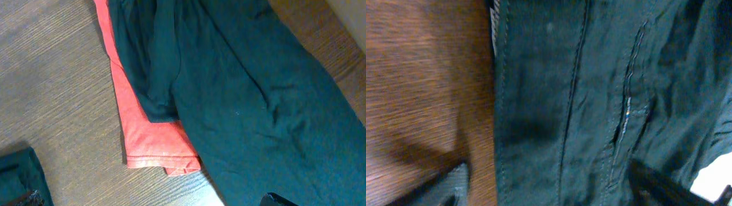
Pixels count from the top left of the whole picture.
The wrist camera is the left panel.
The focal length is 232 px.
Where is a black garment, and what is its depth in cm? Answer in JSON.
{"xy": [245, 98], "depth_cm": 28.8}
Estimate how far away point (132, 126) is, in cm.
30.3
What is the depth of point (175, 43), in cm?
27.6
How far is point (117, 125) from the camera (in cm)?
31.0
